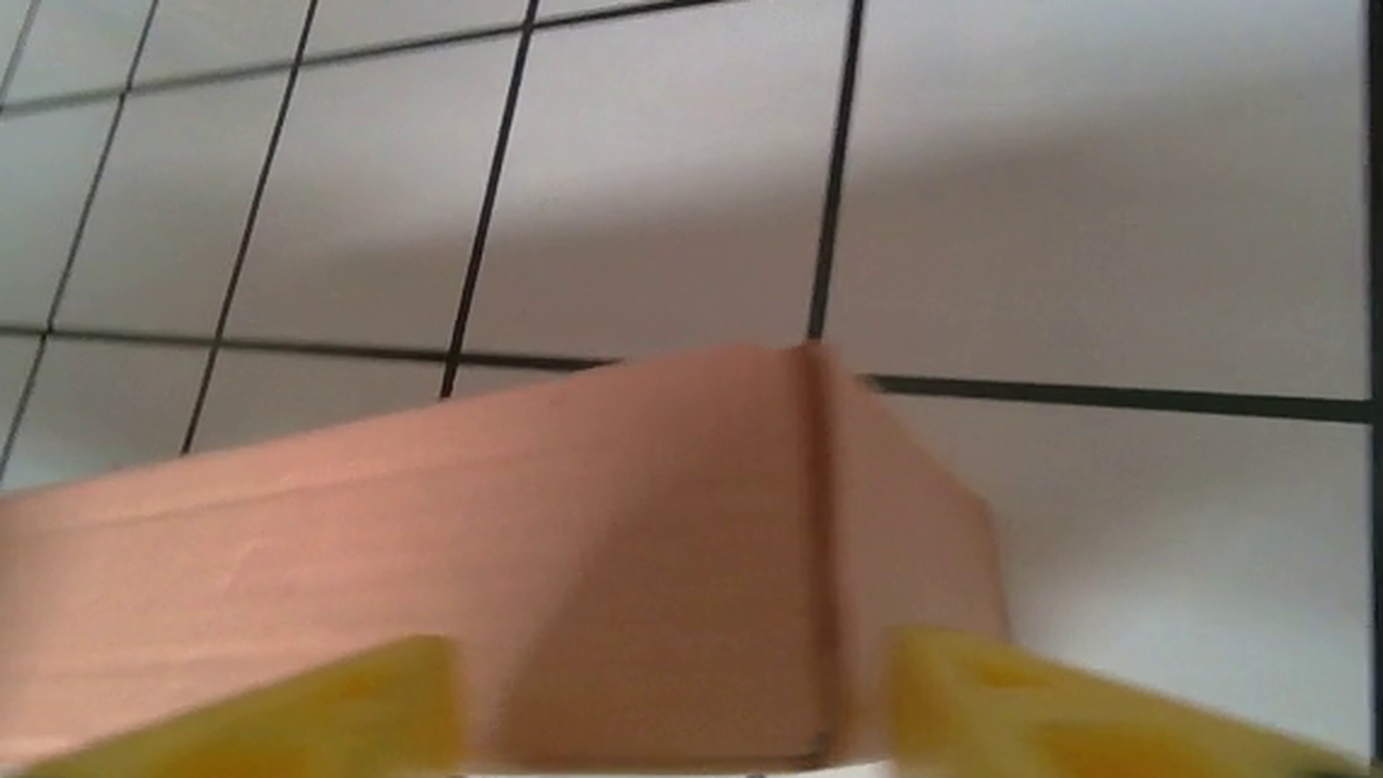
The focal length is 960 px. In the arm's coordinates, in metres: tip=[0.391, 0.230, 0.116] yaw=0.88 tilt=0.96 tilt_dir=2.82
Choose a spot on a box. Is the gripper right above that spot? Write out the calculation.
Box: at (478, 563)
Going straight down, the gripper lands at: (671, 683)
Offset right in the image ≈ -0.023 m
Offset up in the image ≈ 0.014 m
Image right, in the arm's axes = (cos(yaw), sin(yaw)) = (cos(0.88), sin(0.88)) = (0.637, 0.771)
Image up, in the arm's axes = (-sin(yaw), cos(yaw)) = (-0.771, 0.637)
Move = offset right × image right + offset up × image up = -0.023 × (0.637, 0.771) + 0.014 × (-0.771, 0.637) = (-0.025, -0.009) m
New position = tip + move = (0.391, 0.230) + (-0.025, -0.009) = (0.366, 0.221) m
Length of the move = √((-0.025)² + (-0.009)²) = 0.027 m
Lined up (within 0.02 m)? 0.027 ≥ 0.02, so no
